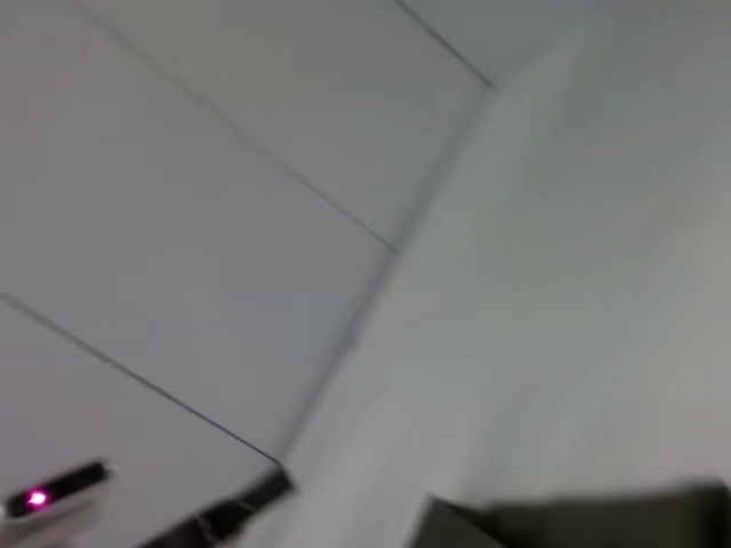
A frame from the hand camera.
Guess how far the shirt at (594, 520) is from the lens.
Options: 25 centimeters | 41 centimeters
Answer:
41 centimeters
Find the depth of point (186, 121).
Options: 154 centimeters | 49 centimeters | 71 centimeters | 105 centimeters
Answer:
105 centimeters
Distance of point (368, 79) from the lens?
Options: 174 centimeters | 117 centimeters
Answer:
117 centimeters
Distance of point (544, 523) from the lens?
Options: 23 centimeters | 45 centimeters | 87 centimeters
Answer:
45 centimeters
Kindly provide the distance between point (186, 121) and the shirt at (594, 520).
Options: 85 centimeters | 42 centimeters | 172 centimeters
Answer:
85 centimeters
